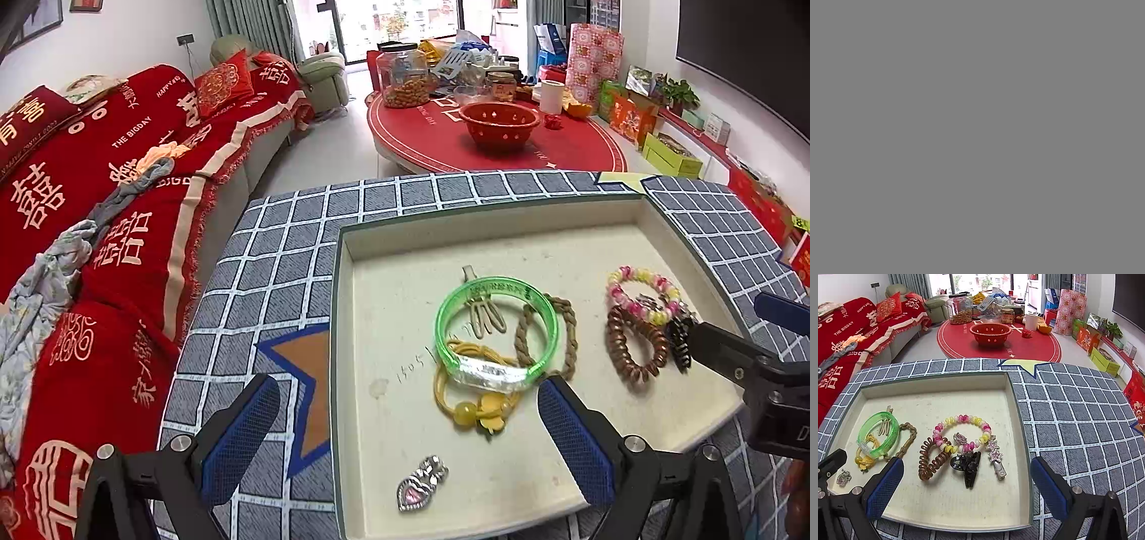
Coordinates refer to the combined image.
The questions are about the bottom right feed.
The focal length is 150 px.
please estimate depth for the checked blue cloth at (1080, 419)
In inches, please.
8.3 in from the camera.
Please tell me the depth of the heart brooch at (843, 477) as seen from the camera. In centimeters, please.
Somewhere near 13.6 cm.
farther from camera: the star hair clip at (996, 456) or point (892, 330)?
Probably point (892, 330).
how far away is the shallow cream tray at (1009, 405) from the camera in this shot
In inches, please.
Somewhere near 8.8 in.
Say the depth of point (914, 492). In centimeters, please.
14.3 cm, roughly.
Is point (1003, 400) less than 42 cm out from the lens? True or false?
true
